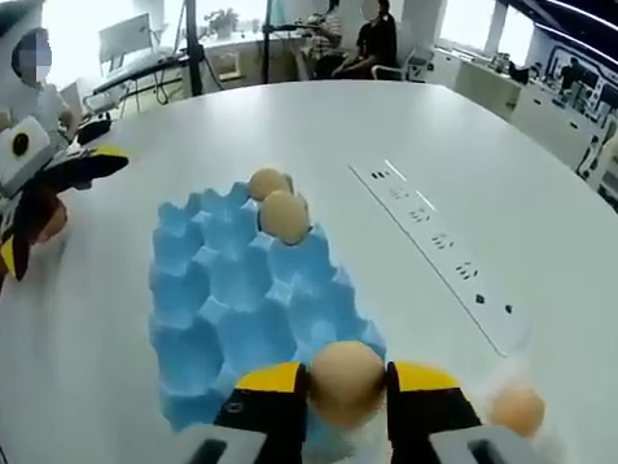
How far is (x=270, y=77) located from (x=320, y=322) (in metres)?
2.286

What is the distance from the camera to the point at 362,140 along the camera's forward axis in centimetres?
41.1

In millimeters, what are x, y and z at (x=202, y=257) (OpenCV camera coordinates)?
(-80, 18, 193)

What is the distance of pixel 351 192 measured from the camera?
0.313 meters

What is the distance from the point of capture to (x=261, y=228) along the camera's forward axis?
0.723ft

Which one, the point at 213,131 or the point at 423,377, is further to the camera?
the point at 213,131

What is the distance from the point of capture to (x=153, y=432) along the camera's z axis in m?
0.131

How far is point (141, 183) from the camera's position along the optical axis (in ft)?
1.079

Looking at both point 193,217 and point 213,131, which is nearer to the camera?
point 193,217

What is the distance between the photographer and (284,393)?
8.4 centimetres

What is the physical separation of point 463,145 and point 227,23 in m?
3.009

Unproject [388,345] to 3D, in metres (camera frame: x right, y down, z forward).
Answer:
(0.057, 0.085, 0.185)

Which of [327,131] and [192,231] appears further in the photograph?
[327,131]

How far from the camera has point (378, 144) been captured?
403mm

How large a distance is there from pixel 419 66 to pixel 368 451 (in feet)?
12.164

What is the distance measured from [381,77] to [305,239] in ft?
6.603

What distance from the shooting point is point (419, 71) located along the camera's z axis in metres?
2.816

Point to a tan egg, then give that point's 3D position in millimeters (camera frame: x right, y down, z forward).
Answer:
(346,380), at (14, 60, 97)

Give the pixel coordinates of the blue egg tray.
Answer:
[240,298]
